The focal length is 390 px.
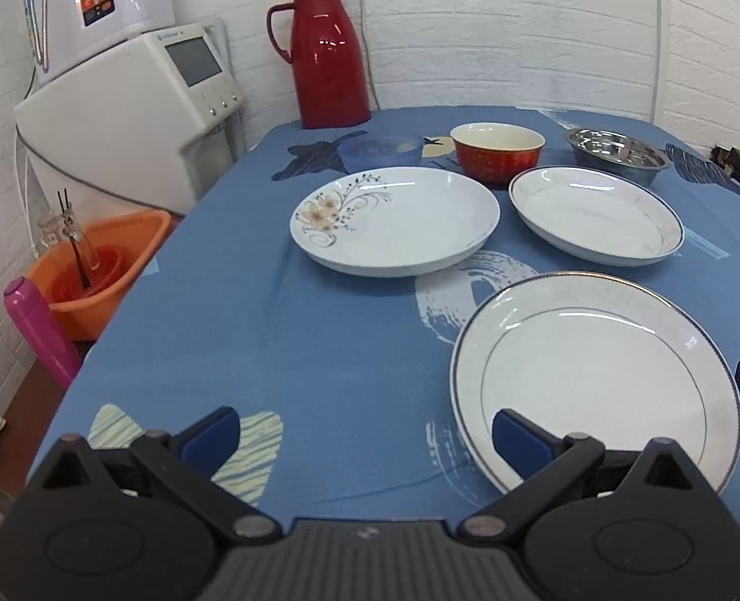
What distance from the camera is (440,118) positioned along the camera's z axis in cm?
67.4

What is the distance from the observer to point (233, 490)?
7.34 inches

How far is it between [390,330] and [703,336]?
21.6 cm

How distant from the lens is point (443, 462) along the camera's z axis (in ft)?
0.62

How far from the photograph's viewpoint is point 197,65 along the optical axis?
593 mm

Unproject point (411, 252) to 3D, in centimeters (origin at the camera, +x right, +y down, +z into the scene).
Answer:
(3.5, -4.0, 32.6)

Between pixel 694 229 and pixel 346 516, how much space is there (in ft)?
1.49

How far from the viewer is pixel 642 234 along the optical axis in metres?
0.31

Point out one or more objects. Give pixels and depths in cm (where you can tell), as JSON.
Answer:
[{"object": "small blue bowl", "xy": [381, 152]}, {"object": "rimmed flat plate", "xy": [597, 372], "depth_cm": 21.0}, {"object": "red bowl", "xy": [498, 151], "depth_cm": 36.8}, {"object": "deeper white dish", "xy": [597, 219], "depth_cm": 34.2}, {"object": "flower-patterned plate", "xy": [396, 222], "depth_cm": 36.7}, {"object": "steel bowl", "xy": [618, 153], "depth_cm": 43.0}]

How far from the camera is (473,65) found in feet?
2.29

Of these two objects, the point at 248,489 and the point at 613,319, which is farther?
the point at 613,319

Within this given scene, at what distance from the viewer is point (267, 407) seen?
8.97 inches

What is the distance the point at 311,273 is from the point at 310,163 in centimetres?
28.2

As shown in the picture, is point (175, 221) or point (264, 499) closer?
point (264, 499)

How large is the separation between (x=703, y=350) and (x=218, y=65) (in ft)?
2.90

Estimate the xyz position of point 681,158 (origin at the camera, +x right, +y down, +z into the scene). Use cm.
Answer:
(55.1, -26.0, 50.2)

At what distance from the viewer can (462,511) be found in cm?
16.8
